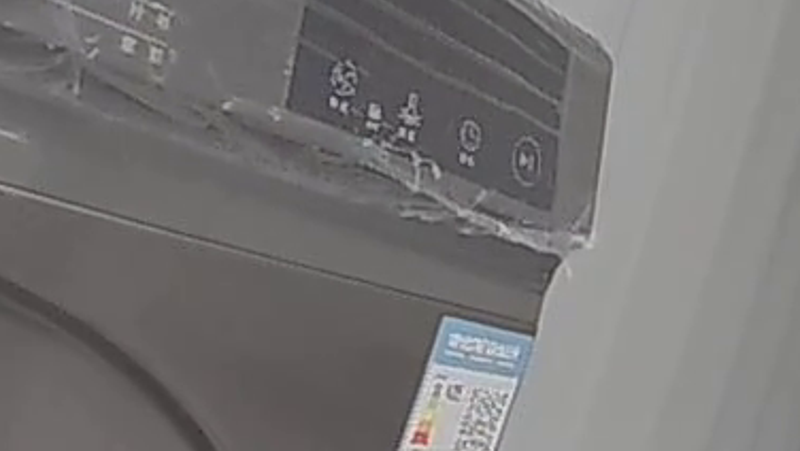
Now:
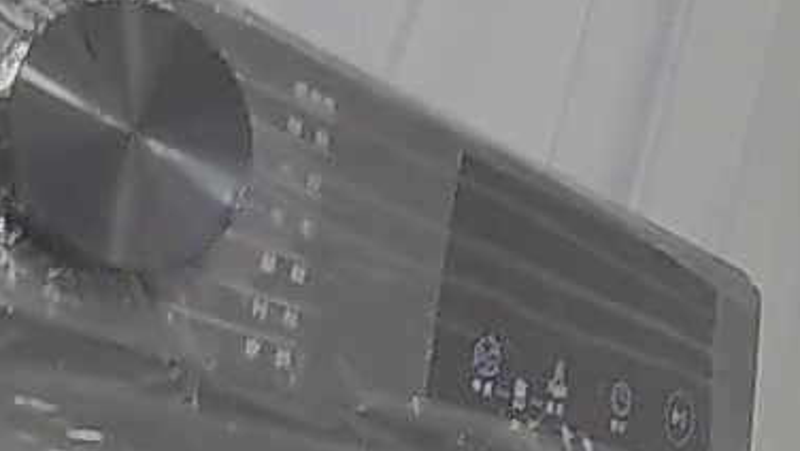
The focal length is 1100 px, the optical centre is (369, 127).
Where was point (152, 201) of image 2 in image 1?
out of view
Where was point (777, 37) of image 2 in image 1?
out of view
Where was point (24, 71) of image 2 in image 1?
out of view
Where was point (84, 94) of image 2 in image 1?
out of view
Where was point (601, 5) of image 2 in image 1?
out of view
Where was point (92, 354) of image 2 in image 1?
out of view
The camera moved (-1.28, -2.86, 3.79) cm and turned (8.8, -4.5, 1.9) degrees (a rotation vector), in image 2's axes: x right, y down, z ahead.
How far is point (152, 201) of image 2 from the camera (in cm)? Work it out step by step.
Same point in image 1: out of view, so can't triangulate
Depth ~ 23.7 cm
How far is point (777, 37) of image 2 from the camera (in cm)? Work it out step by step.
Same point in image 1: out of view, so can't triangulate
Depth ~ 144.5 cm
